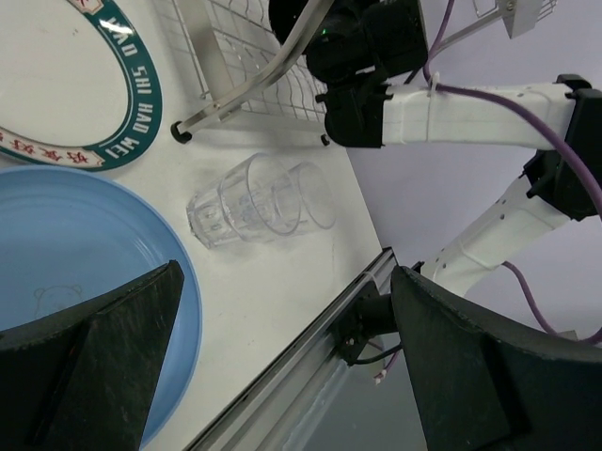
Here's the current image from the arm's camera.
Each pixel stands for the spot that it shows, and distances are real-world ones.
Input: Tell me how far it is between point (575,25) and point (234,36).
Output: My estimate is 58.4 centimeters.
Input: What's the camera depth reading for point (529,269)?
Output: Estimated at 75.7 centimeters.
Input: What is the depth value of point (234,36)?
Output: Depth: 53.3 centimeters.
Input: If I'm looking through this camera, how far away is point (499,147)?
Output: About 72.3 centimeters.
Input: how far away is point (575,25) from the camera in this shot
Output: The depth is 63.2 centimeters.
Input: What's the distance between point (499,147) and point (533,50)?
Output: Roughly 17.9 centimeters.
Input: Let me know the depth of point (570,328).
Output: Estimated at 75.0 centimeters.
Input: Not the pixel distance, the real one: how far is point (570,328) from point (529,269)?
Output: Around 14.7 centimeters.
